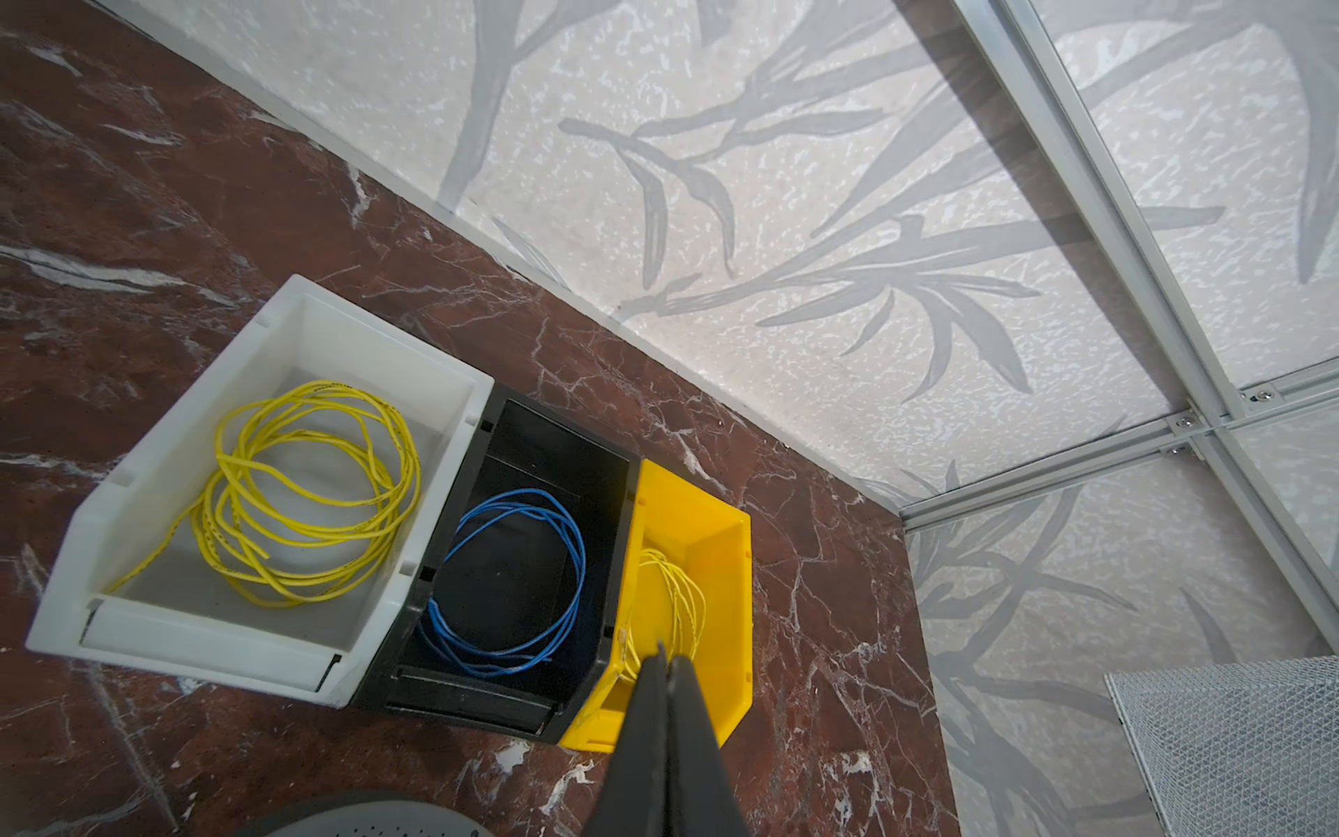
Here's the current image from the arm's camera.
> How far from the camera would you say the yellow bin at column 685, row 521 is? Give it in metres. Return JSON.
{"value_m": 0.412}
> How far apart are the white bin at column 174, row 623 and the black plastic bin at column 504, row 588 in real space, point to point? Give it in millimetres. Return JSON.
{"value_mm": 167}
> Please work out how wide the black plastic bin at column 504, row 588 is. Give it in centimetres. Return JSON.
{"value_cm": 11.9}
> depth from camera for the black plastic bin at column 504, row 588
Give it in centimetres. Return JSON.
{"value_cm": 33.7}
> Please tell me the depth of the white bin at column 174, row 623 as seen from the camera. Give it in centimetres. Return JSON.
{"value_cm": 20.7}
